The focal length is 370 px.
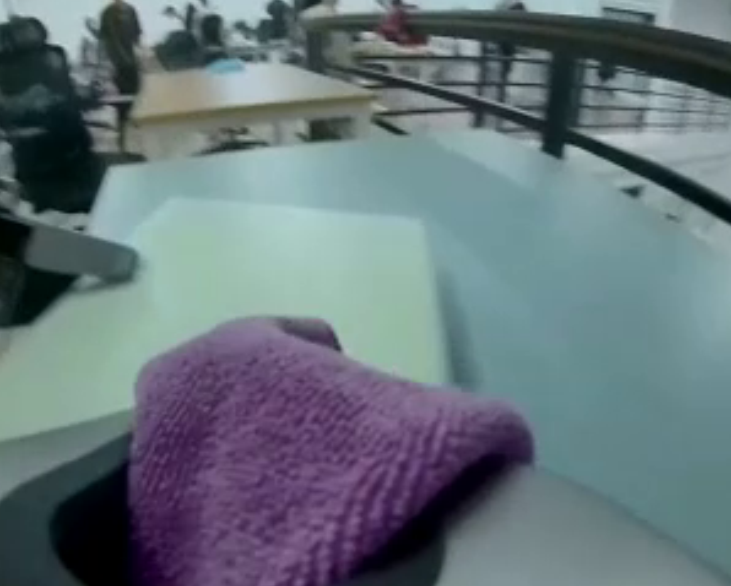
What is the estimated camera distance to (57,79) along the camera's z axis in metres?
1.054

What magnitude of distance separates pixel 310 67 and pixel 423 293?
6.717 feet

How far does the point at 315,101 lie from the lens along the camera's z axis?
1.084m

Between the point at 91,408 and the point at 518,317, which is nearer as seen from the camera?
the point at 91,408

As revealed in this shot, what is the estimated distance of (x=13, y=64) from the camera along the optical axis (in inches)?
33.47

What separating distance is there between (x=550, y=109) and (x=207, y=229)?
2.701 ft

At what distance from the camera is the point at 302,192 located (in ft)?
1.660

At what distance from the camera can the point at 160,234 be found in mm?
281

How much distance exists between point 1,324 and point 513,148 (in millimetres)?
862

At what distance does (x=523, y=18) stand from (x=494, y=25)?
90mm

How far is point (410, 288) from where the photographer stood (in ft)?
0.741

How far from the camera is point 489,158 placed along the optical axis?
0.684 metres

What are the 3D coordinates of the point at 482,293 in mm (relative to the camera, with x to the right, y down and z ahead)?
(106, 1, 358)

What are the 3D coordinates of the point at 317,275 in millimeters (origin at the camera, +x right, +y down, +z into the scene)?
(-28, -10, 227)

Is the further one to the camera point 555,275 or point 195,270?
point 555,275

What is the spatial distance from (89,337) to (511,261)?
1.284ft

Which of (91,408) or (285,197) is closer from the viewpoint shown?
(91,408)

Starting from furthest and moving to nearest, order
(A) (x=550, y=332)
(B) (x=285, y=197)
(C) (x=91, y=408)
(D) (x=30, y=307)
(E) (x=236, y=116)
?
1. (E) (x=236, y=116)
2. (B) (x=285, y=197)
3. (A) (x=550, y=332)
4. (D) (x=30, y=307)
5. (C) (x=91, y=408)

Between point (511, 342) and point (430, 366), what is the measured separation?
0.436 feet

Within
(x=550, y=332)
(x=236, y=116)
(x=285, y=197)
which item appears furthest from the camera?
(x=236, y=116)

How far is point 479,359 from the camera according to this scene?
29.5cm

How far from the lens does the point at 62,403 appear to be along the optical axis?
5.04 inches

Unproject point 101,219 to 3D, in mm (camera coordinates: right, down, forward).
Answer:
(-331, -87, 383)
